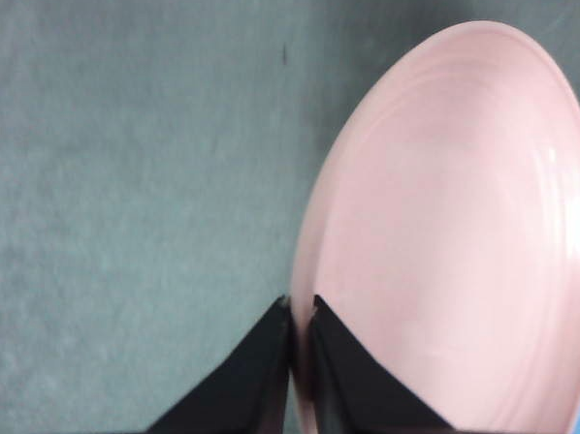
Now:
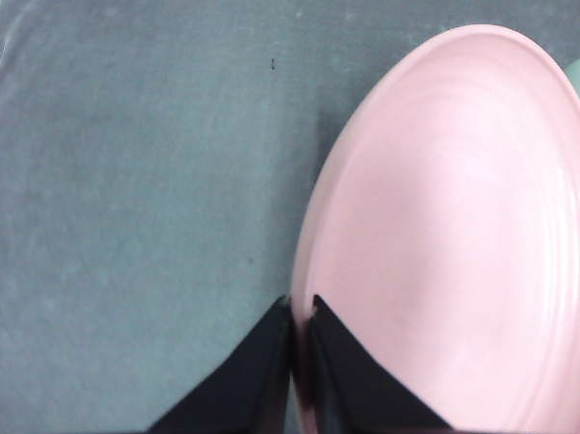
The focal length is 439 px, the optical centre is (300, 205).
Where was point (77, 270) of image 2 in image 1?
[74, 337]
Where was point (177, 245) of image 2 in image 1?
[179, 308]
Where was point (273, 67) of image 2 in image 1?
[283, 62]
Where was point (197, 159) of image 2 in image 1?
[194, 199]
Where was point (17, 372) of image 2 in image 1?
out of view
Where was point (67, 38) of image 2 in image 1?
[28, 34]
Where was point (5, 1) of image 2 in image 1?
out of view
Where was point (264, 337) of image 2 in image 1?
on the gripper
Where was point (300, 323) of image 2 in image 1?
moved
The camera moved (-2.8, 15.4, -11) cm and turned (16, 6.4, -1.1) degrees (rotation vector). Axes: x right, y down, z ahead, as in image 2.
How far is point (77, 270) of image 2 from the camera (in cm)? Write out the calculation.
Same point in image 1: (74, 337)
Lens distortion: small
Corrected for the turn = (74, 337) rotated by (-16, -6.4, 1.1) degrees = (-36, 498)
Disparity in y = 498 - 270 = 228 px
Pixels from centre = 498 - 205 = 293 px
Depth = (focal length * move down - pixels from centre * move ahead) / disparity = (439 * 15.4 - 293 * (-11)) / 228 = (6760.6 - (-3223)) / 228 = 9983.6 / 228 = 43.8 cm
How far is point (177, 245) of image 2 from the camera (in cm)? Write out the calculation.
Same point in image 1: (179, 308)
Lens distortion: small
Corrected for the turn = (179, 308) rotated by (-16, -6.4, 1.1) degrees = (102, 455)
Disparity in y = 455 - 245 = 210 px
Pixels from centre = 455 - 205 = 250 px
Depth = (focal length * move down - pixels from centre * move ahead) / disparity = (439 * 15.4 - 250 * (-11)) / 210 = (6760.6 - (-2750)) / 210 = 9510.6 / 210 = 45.3 cm
